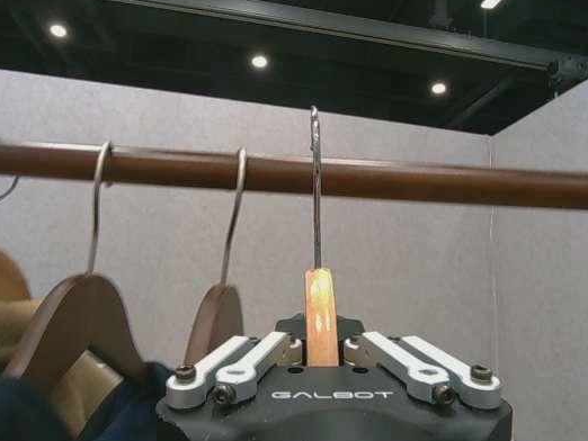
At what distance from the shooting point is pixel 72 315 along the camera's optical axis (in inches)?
9.82

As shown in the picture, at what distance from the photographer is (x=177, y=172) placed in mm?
274

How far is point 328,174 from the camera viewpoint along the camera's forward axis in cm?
26.7

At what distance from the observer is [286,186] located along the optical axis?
271mm

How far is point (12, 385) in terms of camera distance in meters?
0.197

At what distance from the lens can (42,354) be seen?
21.9 centimetres

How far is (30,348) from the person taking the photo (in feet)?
0.709

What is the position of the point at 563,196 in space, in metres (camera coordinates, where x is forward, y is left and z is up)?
(0.256, -0.158, 0.014)

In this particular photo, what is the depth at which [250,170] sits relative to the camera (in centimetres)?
26.9

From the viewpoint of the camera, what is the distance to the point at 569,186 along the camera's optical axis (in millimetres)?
255
